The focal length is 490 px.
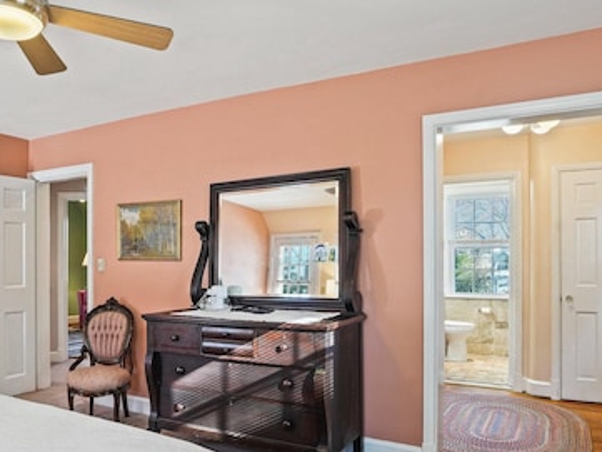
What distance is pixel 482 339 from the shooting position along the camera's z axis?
6.30 metres

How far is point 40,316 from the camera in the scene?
14.9 ft

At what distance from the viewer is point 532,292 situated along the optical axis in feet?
16.1

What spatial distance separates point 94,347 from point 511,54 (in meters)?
3.65

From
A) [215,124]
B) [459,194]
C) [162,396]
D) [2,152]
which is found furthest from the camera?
[459,194]

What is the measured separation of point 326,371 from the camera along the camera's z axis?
2.66 metres

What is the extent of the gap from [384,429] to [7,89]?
348cm

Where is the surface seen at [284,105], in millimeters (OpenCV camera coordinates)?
(-134, -834, 3574)

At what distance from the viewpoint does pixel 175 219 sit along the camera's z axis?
391cm

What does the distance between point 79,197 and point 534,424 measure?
5.42 metres

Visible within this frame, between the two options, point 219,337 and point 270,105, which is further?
point 270,105

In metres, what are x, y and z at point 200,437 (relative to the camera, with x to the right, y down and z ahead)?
(-0.68, 1.44, 3.14)

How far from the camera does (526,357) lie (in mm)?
4889

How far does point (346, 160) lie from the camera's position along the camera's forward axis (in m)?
3.36

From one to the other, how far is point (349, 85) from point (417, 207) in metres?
0.94

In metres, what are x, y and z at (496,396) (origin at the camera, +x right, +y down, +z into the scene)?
(1.84, 1.64, 4.73)

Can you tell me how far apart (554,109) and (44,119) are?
3.79 meters

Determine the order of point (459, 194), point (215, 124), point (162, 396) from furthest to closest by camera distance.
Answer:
1. point (459, 194)
2. point (215, 124)
3. point (162, 396)

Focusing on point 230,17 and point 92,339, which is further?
point 92,339

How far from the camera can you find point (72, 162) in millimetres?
4484

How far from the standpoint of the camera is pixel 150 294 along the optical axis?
13.1ft

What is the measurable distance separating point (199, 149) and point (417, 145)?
5.46ft

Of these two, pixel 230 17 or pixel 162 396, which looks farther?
pixel 162 396
